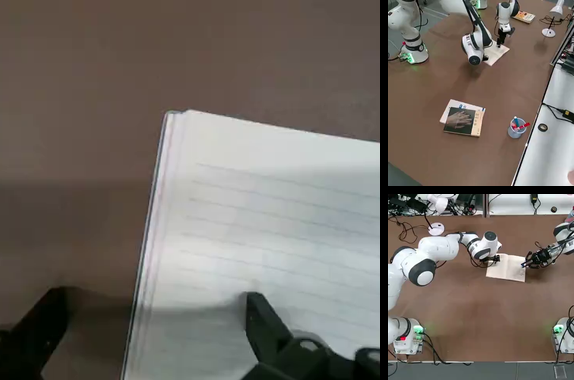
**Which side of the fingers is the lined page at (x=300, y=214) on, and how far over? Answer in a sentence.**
The side offset from the fingertips to the lined page at (x=300, y=214) works out to 6 centimeters to the right.

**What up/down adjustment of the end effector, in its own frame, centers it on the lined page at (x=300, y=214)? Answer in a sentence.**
Looking through the wrist camera, the vertical separation between the gripper's forward line and the lined page at (x=300, y=214) is 4 centimeters up.

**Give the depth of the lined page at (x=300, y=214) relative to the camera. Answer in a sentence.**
The lined page at (x=300, y=214) is at a depth of 13 centimeters.

